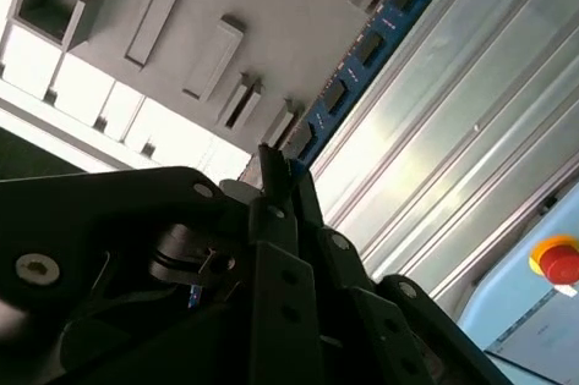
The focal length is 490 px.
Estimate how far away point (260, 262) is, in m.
0.098
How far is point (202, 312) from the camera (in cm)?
8.8
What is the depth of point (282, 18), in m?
0.311
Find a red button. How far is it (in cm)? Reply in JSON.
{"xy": [562, 264], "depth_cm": 34.4}
